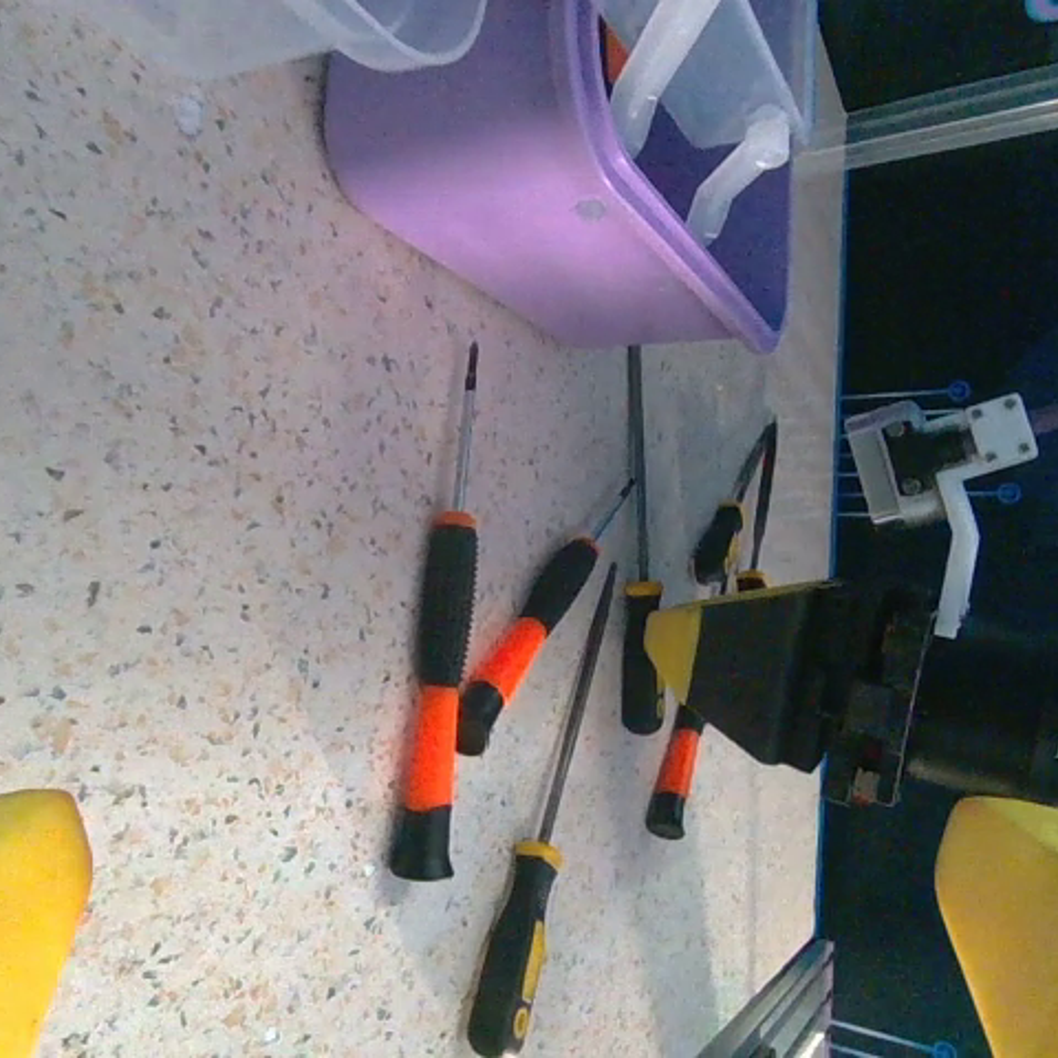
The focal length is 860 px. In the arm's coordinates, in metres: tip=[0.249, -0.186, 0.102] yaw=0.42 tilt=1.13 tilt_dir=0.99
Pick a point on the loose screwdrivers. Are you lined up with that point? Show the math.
Loose screwdrivers: pixel (430, 706)
Going straight down, the gripper lands at: (24, 746)
Gap right in the image ≈ 0.103 m
Gap up in the image ≈ -0.008 m (measured parallel to the ground, though from here the point appears above the landing spot)
Image right, in the arm's axes = (cos(yaw), sin(yaw)) = (cos(0.42), sin(0.42)) = (0.913, 0.408)
Image up, in the arm's axes = (-sin(yaw), cos(yaw)) = (-0.408, 0.913)
Move = gap right * image right + gap up * image up = 0.103 * (0.913, 0.408) + (-0.008) * (-0.408, 0.913) = (0.097, 0.035) m
New position = tip + move = (0.249, -0.186) + (0.097, 0.035) = (0.346, -0.151) m
Length of the move = sqrt(0.097^2 + 0.035^2) = 0.103 m
Lined up (within 0.02 m)? 0.103 >= 0.02, so no
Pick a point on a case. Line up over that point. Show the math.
Case: pixel (477, 210)
Going straight down, the gripper lands at: (24, 746)
Gap right in the image ≈ 0.080 m
Gap up in the image ≈ 0.110 m
Image right, in the arm's axes = (cos(yaw), sin(yaw)) = (cos(0.42), sin(0.42)) = (0.913, 0.408)
Image up, in the arm's axes = (-sin(yaw), cos(yaw)) = (-0.408, 0.913)
Move = gap right * image right + gap up * image up = 0.080 * (0.913, 0.408) + 0.110 * (-0.408, 0.913) = (0.028, 0.133) m
New position = tip + move = (0.249, -0.186) + (0.028, 0.133) = (0.277, -0.053) m
Length of the move = sqrt(0.028^2 + 0.133^2) = 0.136 m
Lined up to begin with (within 0.02 m)? 0.136 >= 0.02, so no
